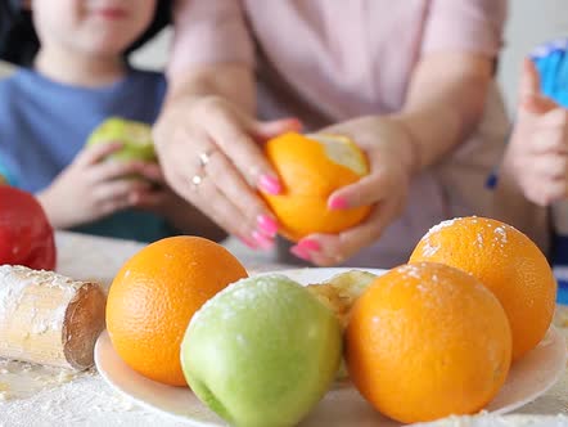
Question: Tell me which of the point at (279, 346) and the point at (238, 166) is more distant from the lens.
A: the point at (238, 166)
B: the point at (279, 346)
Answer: A

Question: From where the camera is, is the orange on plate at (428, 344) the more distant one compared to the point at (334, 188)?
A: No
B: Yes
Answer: A

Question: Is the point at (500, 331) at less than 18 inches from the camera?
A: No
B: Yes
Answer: A

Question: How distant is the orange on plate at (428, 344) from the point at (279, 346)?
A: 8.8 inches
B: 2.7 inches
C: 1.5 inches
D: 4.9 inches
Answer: B

